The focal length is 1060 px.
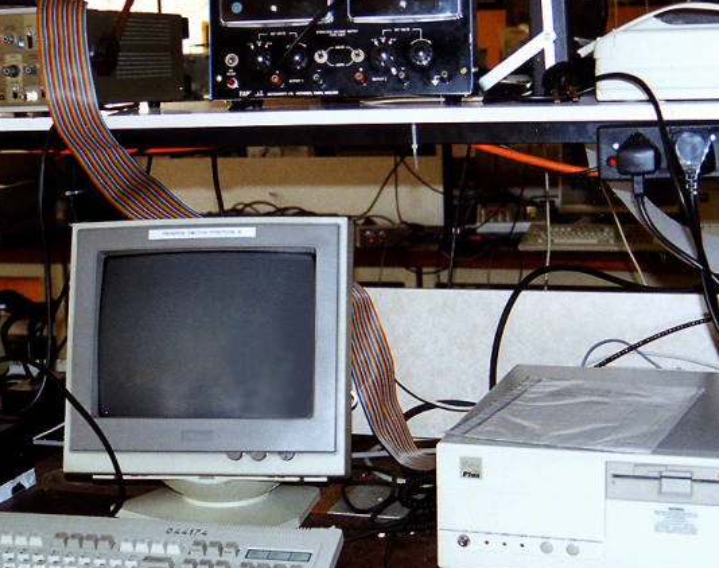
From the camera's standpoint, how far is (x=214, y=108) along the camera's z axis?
1.48 m

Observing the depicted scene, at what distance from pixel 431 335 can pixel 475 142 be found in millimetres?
473

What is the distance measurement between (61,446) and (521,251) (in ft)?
6.30

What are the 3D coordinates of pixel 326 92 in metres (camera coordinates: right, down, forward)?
(-0.04, -0.24, 1.34)

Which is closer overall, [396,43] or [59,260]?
[396,43]

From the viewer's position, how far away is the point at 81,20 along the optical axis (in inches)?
53.8

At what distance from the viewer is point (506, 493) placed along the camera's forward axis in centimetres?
111

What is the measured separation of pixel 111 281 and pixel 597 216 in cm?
211

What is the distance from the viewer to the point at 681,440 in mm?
1110

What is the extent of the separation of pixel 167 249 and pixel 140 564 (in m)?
0.41

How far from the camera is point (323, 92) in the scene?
135cm

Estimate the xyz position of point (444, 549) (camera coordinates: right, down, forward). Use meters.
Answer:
(0.09, 0.28, 1.14)

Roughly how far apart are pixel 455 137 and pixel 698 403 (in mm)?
425

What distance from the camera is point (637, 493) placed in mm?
1074

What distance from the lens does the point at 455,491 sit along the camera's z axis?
44.3 inches

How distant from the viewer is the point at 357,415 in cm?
170

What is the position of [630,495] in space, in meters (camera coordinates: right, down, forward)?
(0.27, 0.21, 1.08)

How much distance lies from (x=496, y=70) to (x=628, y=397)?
17.1 inches

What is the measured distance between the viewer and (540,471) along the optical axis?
3.60 ft

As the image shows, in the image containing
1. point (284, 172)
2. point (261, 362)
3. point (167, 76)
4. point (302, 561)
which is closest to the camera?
point (302, 561)

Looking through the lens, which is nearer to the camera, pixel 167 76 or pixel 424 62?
pixel 424 62

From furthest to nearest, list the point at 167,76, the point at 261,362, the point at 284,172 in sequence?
the point at 284,172, the point at 167,76, the point at 261,362
